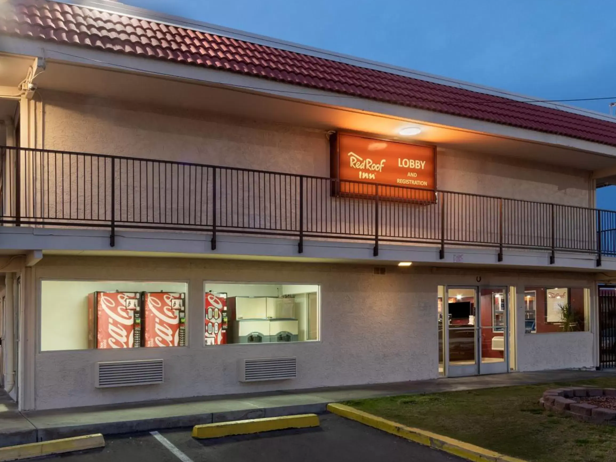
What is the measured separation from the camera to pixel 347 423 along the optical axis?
32.5ft

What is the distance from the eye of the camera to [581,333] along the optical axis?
17535mm

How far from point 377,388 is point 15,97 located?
353 inches

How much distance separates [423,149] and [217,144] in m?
5.13

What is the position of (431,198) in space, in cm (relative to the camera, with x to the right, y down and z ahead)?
(293, -78, 1494)

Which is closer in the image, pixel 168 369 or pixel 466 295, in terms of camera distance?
pixel 168 369

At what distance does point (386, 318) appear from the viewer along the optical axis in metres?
14.1

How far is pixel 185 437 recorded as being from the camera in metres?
8.95

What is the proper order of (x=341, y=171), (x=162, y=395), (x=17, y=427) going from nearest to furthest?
(x=17, y=427) → (x=162, y=395) → (x=341, y=171)

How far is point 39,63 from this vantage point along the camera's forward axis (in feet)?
31.2

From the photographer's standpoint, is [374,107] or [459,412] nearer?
[459,412]

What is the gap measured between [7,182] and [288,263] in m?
6.36

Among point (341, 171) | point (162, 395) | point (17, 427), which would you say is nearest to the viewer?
point (17, 427)

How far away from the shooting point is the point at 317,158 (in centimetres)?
1378

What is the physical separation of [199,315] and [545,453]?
6.63 metres

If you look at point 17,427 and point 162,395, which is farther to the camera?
point 162,395

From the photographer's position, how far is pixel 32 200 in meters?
10.7

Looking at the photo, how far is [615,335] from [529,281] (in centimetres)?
426

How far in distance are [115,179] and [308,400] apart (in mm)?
5349

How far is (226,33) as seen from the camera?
12961 millimetres

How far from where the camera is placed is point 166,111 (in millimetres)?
12078

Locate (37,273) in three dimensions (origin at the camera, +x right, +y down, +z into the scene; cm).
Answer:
(-459, 72, 1057)

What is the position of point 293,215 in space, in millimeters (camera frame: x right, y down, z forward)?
(-311, -320, 13236)
